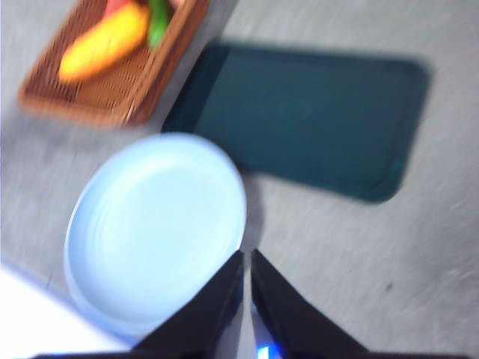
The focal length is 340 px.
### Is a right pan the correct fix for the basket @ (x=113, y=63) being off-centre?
No

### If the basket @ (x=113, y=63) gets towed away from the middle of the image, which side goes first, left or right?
Left

